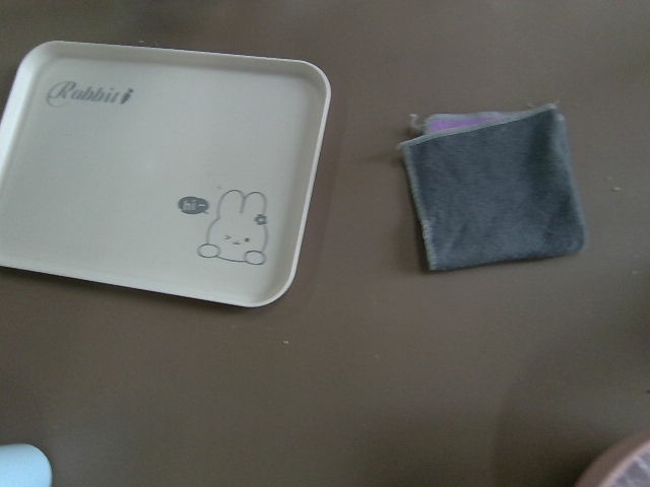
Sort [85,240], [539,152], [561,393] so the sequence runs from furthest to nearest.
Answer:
[85,240], [539,152], [561,393]

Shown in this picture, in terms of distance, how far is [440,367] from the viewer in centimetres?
36.5

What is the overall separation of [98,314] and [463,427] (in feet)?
1.03

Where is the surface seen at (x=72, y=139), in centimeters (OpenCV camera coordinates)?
(-23.8, -9.6, 44.0)

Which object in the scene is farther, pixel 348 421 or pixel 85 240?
pixel 85 240

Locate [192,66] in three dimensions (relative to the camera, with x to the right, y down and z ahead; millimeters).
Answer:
(-126, -165, 441)

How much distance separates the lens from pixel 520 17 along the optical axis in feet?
1.36

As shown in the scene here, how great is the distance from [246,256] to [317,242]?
6.2 centimetres

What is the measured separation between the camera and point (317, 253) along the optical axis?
1.291 ft

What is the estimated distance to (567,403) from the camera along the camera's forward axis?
350 millimetres

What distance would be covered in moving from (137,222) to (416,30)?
30.3 cm

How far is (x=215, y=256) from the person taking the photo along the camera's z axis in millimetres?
402

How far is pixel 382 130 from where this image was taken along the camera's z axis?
1.338ft

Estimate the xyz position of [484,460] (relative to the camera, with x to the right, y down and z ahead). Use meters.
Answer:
(0.118, 0.162, 0.349)

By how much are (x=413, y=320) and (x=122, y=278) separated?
0.25 metres

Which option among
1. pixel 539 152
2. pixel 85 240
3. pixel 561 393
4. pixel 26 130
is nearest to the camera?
pixel 561 393

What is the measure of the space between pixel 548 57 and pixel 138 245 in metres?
0.39

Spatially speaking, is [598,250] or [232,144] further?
[232,144]

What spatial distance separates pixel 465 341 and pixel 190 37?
37.2cm

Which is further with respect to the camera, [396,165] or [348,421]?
[396,165]

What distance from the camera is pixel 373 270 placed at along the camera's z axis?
0.39 metres

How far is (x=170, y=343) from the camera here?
392mm

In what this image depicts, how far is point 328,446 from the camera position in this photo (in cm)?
36.3
